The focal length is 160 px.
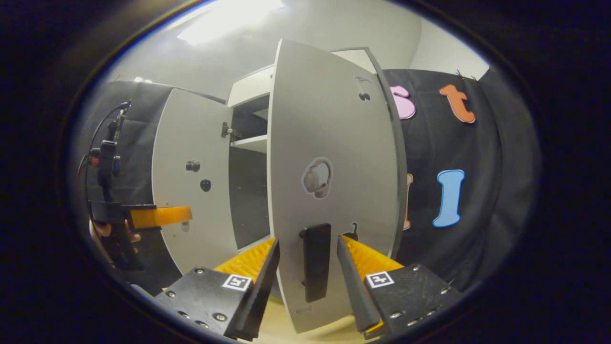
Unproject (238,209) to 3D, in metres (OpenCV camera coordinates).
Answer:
(-0.250, 0.140, 0.514)

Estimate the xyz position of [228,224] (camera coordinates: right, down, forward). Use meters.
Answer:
(-0.264, 0.189, 0.452)

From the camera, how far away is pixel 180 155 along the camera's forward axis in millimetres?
296

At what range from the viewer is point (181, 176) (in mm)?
302

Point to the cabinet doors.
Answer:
(329, 181)

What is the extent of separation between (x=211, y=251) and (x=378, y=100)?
25.03 inches

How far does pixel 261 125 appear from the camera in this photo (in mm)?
639

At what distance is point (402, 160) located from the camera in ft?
0.836

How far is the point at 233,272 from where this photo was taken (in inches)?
2.98

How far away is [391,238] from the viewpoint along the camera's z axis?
0.258 meters

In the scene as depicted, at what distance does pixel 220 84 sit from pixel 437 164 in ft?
4.242

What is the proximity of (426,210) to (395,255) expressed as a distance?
0.397 meters

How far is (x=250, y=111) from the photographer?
0.513 m

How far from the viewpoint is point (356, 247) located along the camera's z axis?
11.7 centimetres

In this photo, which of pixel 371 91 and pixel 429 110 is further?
pixel 429 110

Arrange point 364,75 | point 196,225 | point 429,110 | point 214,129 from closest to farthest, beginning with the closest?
point 364,75
point 196,225
point 214,129
point 429,110

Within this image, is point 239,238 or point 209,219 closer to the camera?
point 209,219

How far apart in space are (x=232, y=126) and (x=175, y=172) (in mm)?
273
